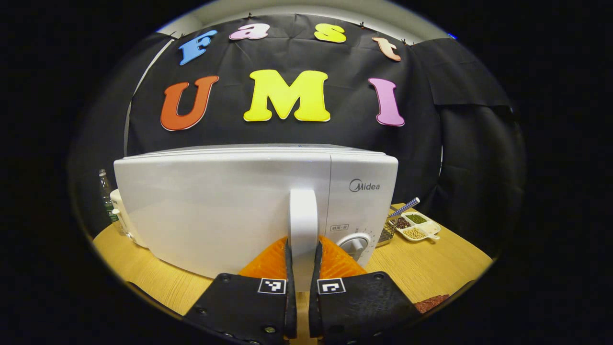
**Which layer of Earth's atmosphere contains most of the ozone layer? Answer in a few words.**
The stratosphere

**What depth would a depth sensor at the camera report for point (408,150)? Use inches.**
In camera coordinates, point (408,150) has a depth of 22.7 inches.

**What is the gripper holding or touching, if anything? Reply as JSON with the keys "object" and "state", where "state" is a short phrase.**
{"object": "microwave door handle", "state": "between or right at the fingers"}

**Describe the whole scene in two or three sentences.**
A white Midea microwave sits on a wooden table, with a gripper with orange and black parts reaching toward its door handle. Behind it hangs a black cloth with colorful letters spelling "Fast UMI". To the right of the microwave is a white divided tray holding small items.

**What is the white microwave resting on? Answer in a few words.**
A wooden table

